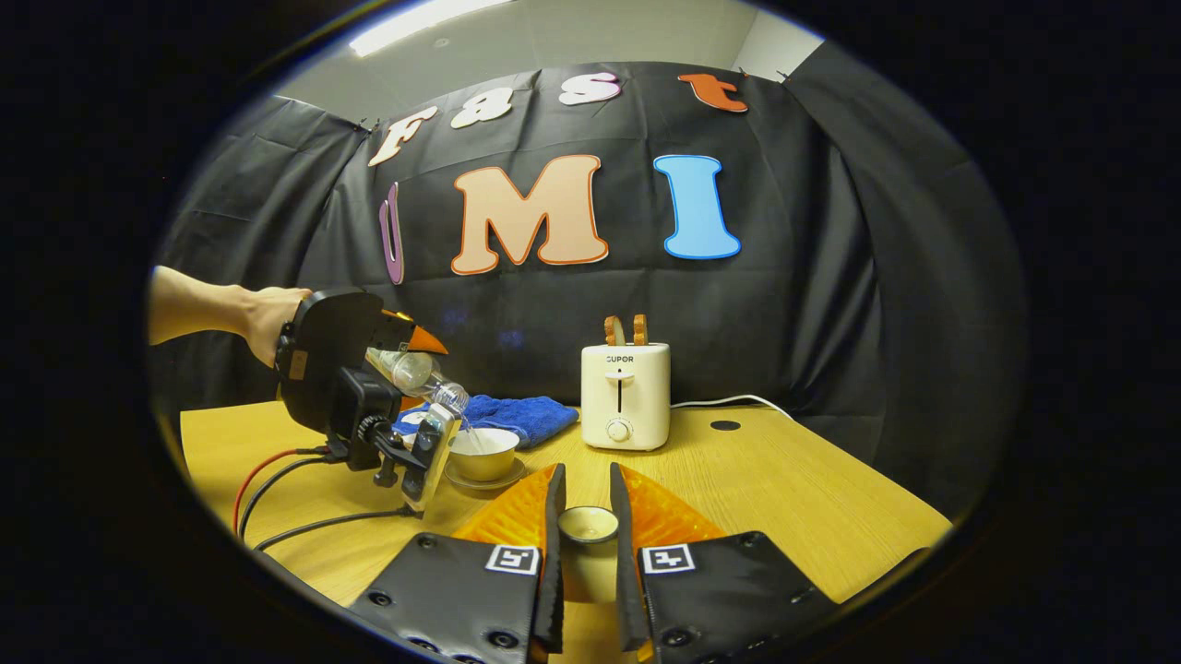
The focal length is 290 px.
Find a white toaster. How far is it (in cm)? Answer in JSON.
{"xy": [625, 370], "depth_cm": 39.7}
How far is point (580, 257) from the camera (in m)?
0.623
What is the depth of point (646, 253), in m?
0.600
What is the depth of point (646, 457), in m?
0.385
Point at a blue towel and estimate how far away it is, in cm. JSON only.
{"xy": [535, 416], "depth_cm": 46.8}
